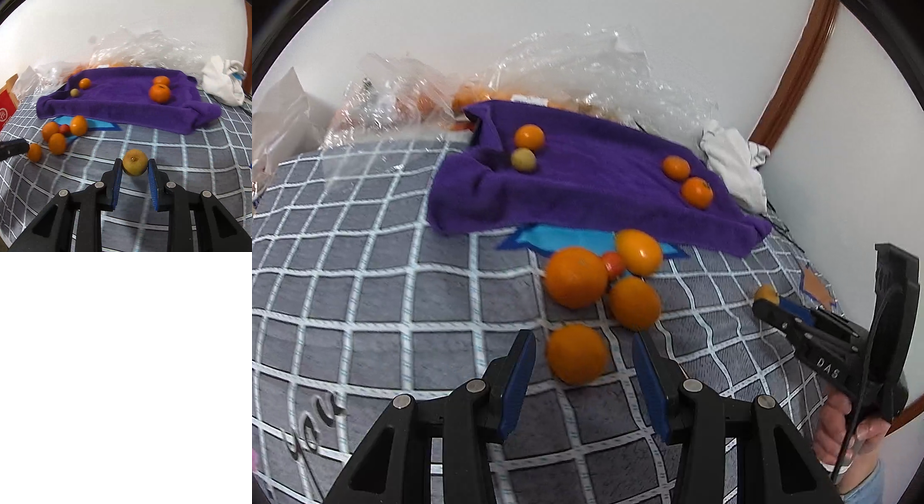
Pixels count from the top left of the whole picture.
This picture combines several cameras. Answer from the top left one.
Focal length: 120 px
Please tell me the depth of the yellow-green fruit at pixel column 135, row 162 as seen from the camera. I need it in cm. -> 10.6 centimeters
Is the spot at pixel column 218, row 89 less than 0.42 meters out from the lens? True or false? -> true
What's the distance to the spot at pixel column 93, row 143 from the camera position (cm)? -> 18.3 centimeters
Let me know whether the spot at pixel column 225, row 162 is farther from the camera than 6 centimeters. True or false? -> true
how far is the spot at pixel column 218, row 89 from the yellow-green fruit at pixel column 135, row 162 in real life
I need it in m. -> 0.266 meters
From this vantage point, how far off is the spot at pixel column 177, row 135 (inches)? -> 6.8 inches
